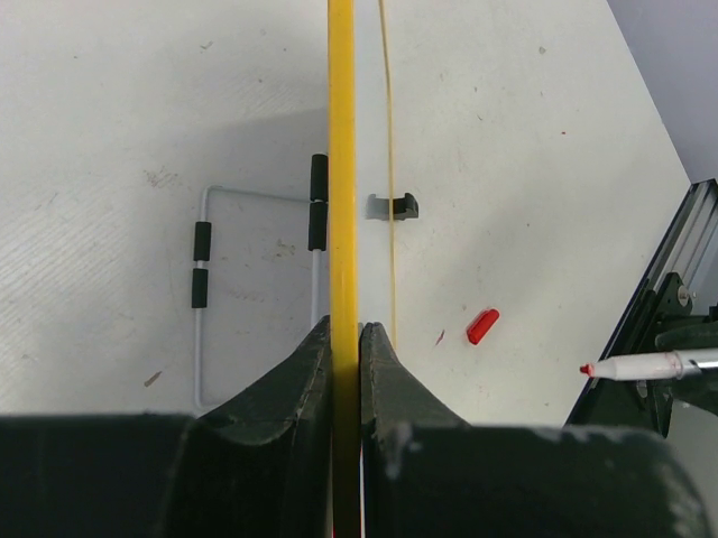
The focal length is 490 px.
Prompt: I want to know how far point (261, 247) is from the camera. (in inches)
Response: Around 13.9 in

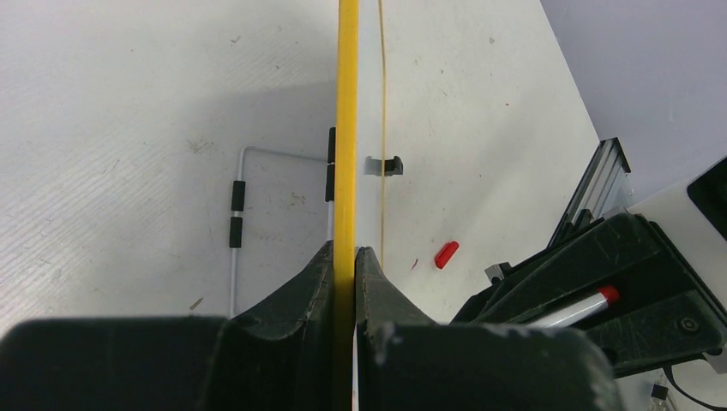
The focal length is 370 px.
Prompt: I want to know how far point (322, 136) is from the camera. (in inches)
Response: Around 14.7 in

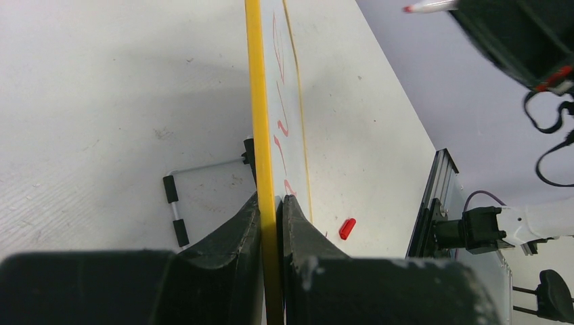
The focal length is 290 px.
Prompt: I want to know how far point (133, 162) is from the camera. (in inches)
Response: Around 10.9 in

